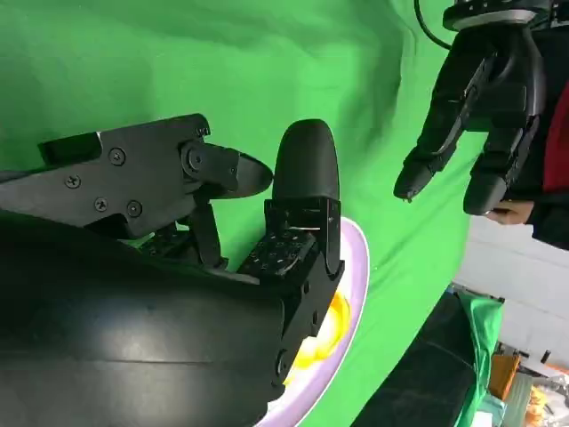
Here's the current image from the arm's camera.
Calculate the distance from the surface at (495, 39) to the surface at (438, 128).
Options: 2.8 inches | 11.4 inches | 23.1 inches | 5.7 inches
2.8 inches
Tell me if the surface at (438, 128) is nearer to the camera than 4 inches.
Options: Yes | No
No
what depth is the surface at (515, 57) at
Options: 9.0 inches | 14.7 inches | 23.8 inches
9.0 inches
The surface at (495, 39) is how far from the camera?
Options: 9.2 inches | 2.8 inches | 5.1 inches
9.2 inches
